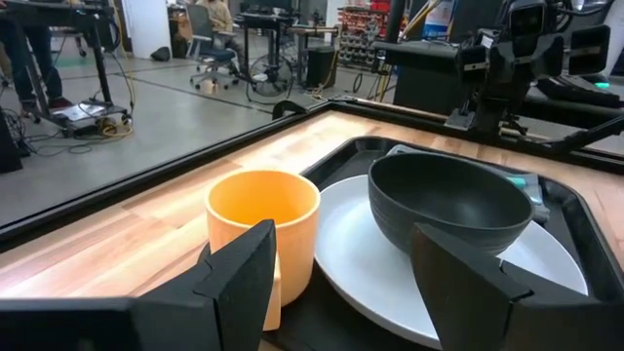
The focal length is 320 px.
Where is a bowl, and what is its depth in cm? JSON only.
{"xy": [434, 190], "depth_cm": 35.6}
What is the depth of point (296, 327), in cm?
23.4
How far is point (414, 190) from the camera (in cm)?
35.7
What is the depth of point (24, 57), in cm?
235.9
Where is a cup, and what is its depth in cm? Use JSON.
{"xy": [252, 196], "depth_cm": 27.8}
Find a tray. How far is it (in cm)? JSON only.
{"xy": [324, 326], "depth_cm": 23.6}
